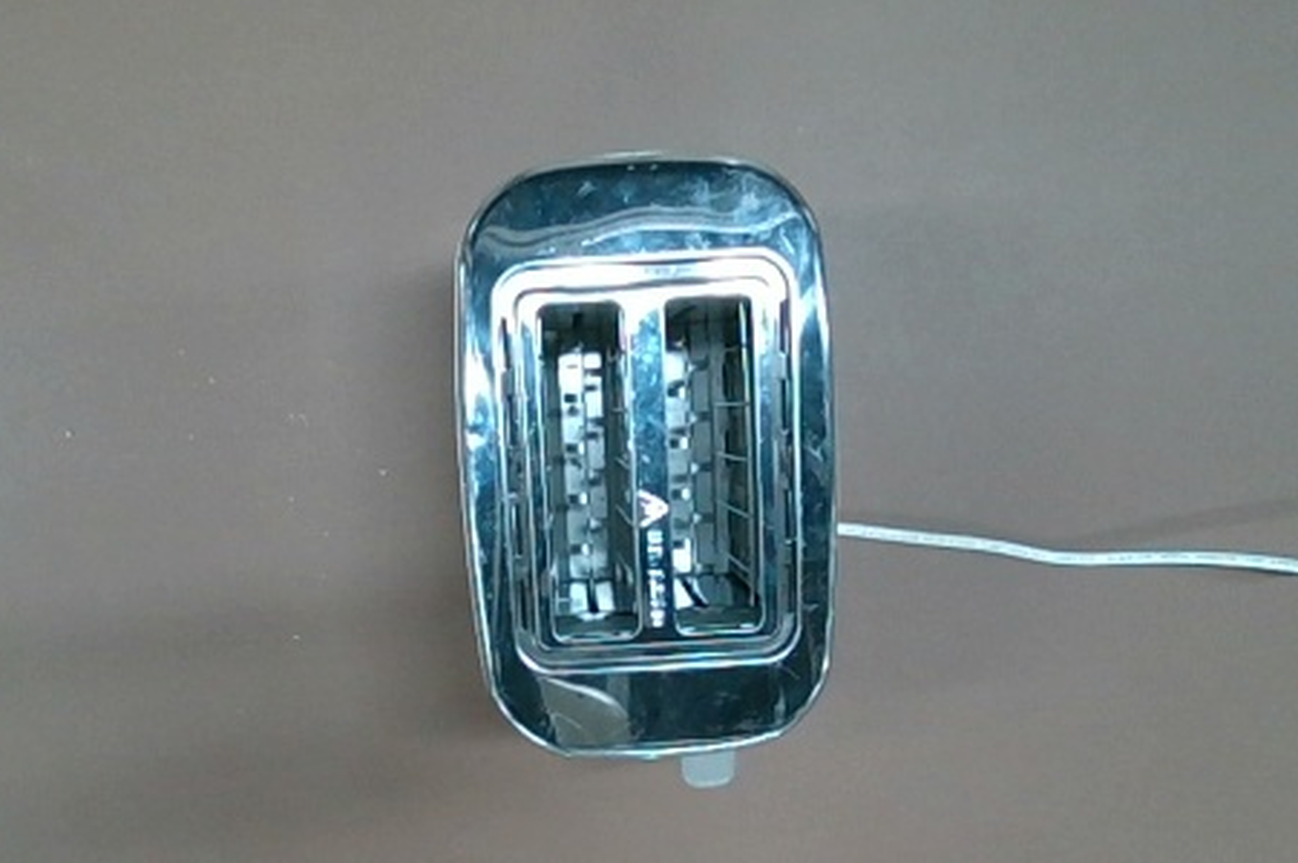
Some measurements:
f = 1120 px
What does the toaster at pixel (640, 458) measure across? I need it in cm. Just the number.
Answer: 15
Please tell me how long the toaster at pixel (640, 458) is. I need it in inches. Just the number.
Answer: 10
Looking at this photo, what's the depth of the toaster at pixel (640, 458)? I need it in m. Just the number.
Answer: 0.46
